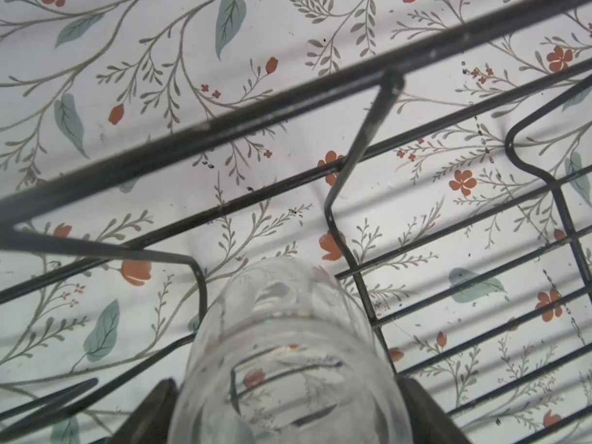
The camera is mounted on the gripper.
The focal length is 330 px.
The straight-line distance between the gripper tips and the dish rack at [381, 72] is 0.08 metres.
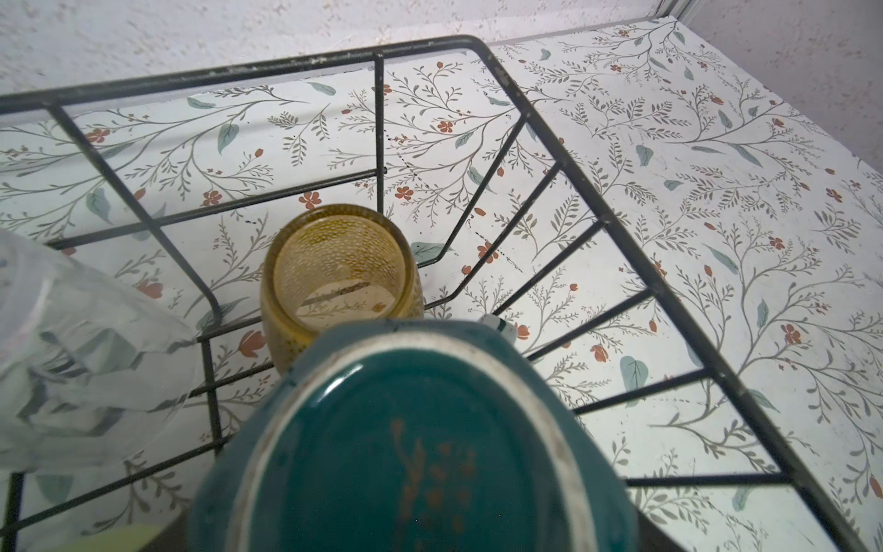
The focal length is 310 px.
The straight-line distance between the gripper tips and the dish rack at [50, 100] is 0.16 metres.
